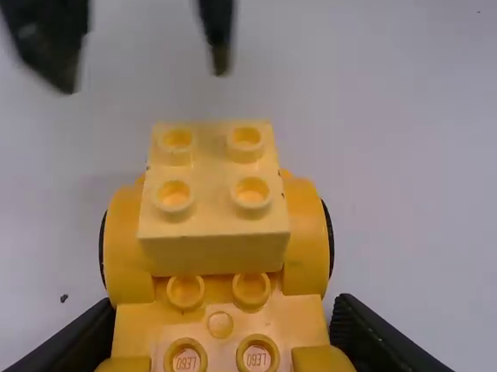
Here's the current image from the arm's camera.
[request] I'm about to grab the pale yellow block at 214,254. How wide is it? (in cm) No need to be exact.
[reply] Close to 3 centimetres.
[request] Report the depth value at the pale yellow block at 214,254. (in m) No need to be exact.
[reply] 0.08 metres from the camera.
